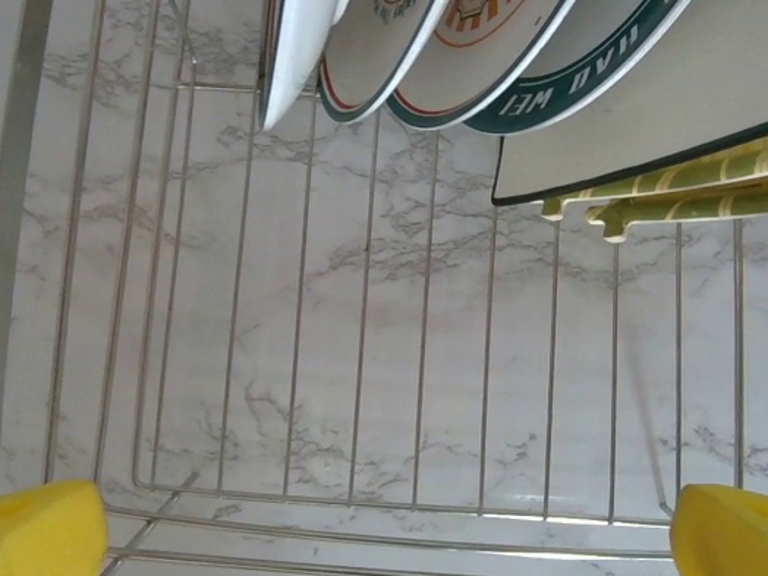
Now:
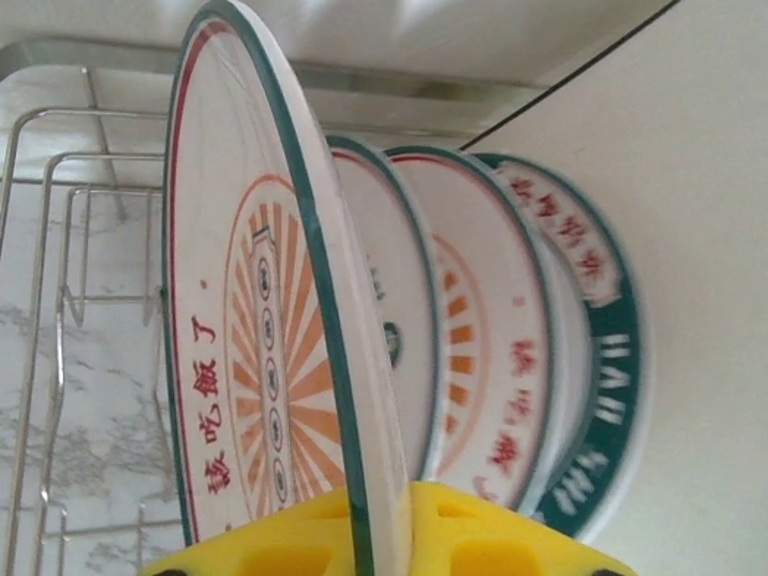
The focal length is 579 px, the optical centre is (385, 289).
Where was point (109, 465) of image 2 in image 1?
[239, 62]
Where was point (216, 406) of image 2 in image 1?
out of view
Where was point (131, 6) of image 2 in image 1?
out of view
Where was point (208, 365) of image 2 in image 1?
out of view
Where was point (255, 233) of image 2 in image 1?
out of view
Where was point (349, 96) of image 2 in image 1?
out of view
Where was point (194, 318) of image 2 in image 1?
out of view
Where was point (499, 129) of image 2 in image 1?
out of view
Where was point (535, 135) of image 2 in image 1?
out of view
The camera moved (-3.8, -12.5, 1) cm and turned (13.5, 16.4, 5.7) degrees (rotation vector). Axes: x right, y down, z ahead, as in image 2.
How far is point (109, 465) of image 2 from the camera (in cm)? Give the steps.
Match in image 1: (239, 62)
Lens distortion: small
Corrected for the turn = (239, 62) rotated by (-13.5, -16.4, -5.7) degrees = (42, 216)
Parallax in y = 216 - 465 = -249 px
Pixels from centre = 216 - 289 = -73 px
Depth = (focal length × move down - pixels from centre × move ahead) / parallax = (579 × (-12.5) - (-73) × 1) / (-249) = (-7237.5 - (-73)) / (-249) = -7164.5 / (-249) = 28.8 cm
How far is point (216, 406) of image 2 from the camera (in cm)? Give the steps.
Match in image 1: out of view, so can't triangulate
Estimated depth ≈ 18.8 cm
